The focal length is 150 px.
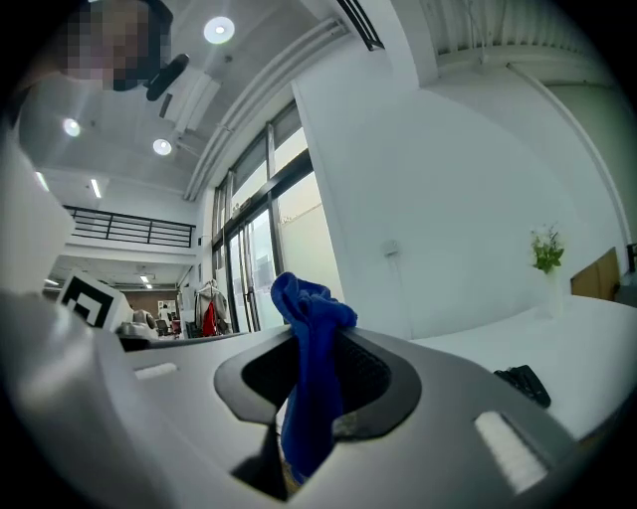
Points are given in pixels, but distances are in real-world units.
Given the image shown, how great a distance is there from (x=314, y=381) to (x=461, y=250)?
0.899 m

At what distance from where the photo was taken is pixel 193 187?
3.569 meters

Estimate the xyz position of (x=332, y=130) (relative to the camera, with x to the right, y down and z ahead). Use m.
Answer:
(0.106, -1.098, 1.173)

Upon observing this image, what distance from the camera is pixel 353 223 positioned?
0.982 metres

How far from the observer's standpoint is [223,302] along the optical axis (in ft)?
8.010

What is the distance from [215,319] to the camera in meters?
2.105

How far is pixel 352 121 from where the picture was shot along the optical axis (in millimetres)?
1058

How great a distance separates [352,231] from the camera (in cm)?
98.1

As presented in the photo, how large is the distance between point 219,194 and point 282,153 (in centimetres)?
274.6

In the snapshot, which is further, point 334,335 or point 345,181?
point 345,181

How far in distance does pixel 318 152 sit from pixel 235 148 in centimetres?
308.4

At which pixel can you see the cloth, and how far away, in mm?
(311, 368), 88 mm

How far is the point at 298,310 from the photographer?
3.76 inches

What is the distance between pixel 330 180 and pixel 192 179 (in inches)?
181.17

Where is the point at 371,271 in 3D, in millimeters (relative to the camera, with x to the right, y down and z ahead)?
(305, 136, 880)

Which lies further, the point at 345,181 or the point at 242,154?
the point at 242,154

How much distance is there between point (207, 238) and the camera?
3267 millimetres

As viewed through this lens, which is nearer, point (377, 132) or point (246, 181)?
point (377, 132)
